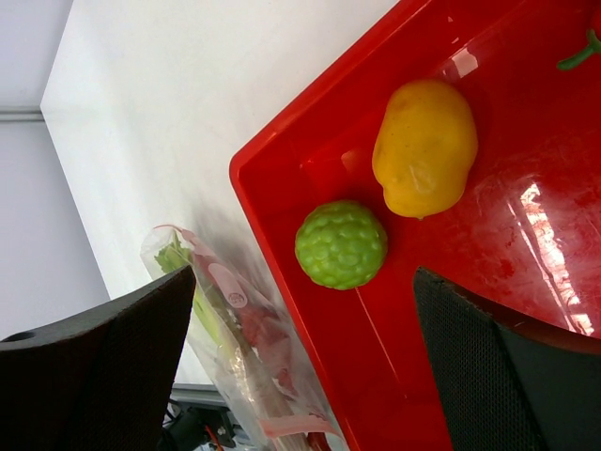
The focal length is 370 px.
Find a bumpy green fruit and give the pixel.
(340, 242)

